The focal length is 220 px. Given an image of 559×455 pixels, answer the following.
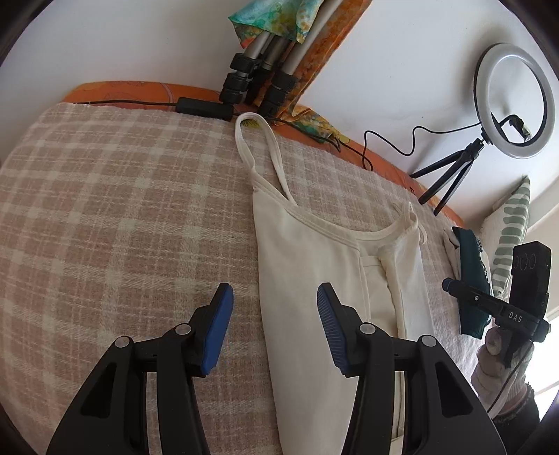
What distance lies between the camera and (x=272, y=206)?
163 millimetres

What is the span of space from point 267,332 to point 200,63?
12.43 inches

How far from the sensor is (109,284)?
10.0cm

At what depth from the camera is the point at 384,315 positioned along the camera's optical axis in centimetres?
16.7

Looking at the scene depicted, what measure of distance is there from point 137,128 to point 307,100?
0.785ft

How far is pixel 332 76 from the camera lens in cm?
23.9

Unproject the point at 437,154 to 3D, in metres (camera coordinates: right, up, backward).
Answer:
(0.369, 0.175, -0.361)

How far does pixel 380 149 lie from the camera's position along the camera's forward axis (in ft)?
1.197

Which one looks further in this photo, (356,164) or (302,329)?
(356,164)

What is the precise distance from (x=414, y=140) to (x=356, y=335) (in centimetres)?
41.2

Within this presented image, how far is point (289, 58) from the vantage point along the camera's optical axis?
0.175 m

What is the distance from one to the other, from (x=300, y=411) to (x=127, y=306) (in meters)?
0.124

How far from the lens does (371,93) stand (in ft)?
0.852

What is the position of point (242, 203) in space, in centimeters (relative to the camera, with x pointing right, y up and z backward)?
(-2.6, 2.3, -17.0)

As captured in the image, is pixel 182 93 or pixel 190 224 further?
pixel 182 93

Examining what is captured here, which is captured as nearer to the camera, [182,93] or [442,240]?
[182,93]

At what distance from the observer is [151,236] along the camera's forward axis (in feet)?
0.415

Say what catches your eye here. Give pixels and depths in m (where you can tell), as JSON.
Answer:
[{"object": "checked blanket", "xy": [122, 217], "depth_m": 0.123}, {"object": "ring light", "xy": [514, 102]}]
